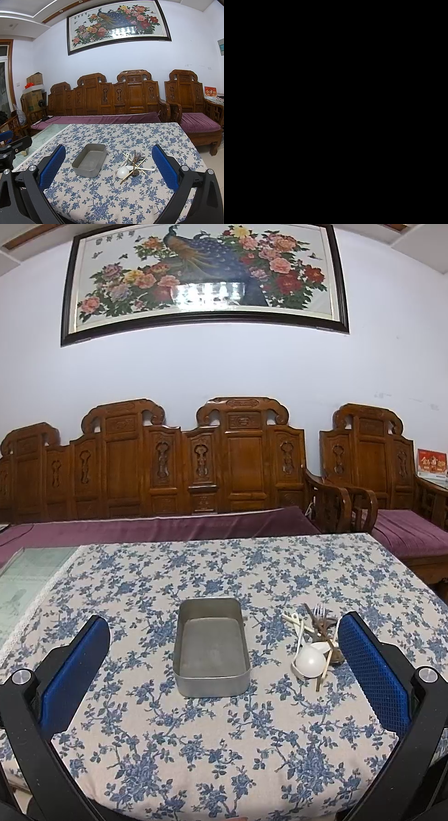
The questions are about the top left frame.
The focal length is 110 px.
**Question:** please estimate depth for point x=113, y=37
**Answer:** 1.42 meters

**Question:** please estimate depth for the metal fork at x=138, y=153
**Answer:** 0.54 meters

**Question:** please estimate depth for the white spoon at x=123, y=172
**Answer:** 0.40 meters

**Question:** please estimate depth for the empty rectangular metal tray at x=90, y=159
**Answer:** 0.53 meters

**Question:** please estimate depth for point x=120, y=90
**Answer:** 1.59 meters

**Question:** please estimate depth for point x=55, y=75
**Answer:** 1.88 meters

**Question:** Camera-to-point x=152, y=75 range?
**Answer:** 1.46 meters

